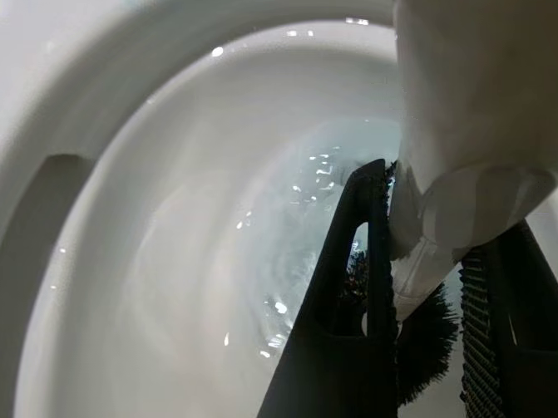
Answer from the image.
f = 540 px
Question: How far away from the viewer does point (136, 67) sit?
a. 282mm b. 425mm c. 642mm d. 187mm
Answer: a.

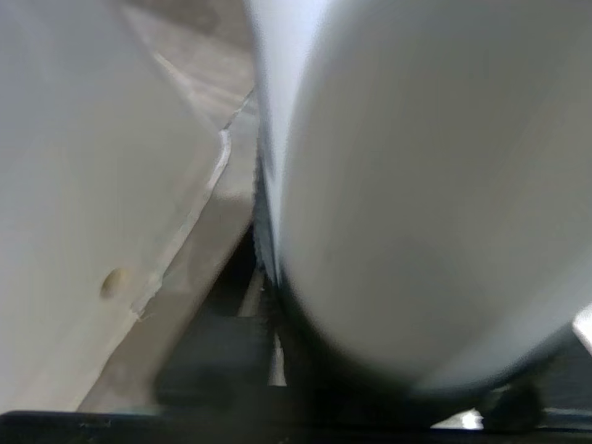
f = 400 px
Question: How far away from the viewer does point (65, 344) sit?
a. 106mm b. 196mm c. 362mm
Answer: b.

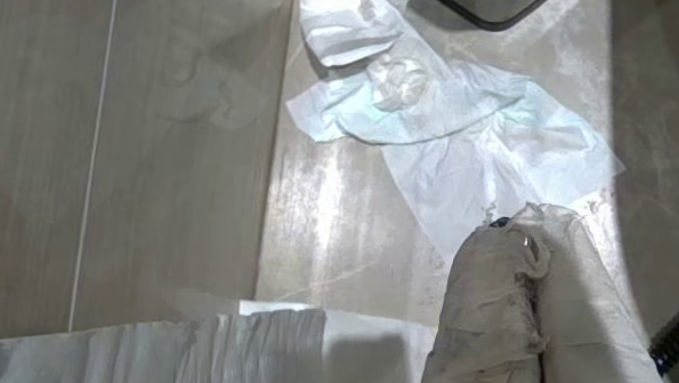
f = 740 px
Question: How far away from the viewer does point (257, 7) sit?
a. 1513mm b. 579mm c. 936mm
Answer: b.

